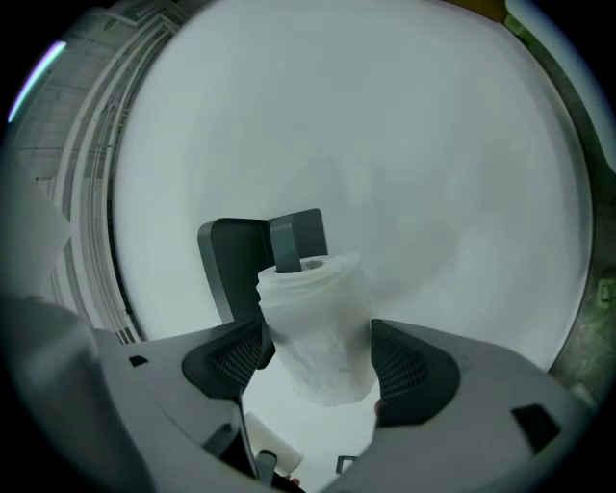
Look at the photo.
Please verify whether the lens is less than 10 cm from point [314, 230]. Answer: no
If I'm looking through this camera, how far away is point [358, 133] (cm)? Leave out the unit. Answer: 15.8
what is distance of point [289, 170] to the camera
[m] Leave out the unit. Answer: 0.186
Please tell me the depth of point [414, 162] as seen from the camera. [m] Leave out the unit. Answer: 0.147
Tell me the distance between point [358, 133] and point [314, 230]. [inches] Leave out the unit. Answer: 5.6
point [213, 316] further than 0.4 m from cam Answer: no
